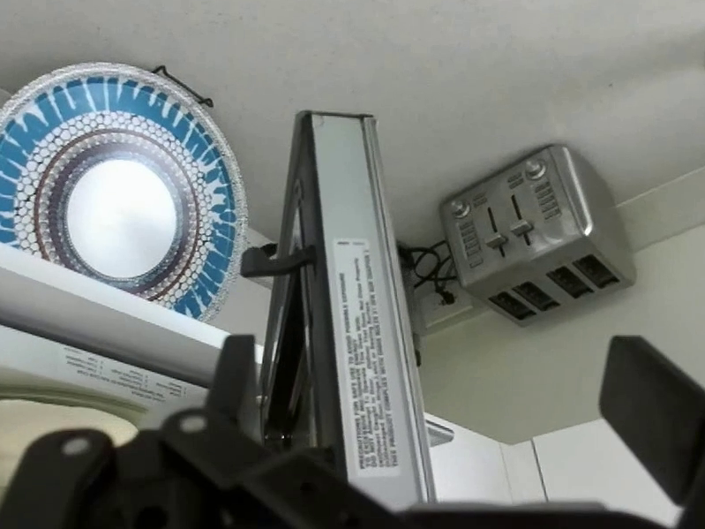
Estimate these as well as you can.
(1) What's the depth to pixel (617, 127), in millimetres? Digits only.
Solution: 1137
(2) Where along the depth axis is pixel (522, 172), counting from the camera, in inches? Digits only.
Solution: 45.3
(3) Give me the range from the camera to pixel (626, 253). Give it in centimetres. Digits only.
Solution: 120.0
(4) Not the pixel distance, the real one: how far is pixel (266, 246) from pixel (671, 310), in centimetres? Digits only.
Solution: 74.2
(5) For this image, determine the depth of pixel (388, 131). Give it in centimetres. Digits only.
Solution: 107.7
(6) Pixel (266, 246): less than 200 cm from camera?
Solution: Yep
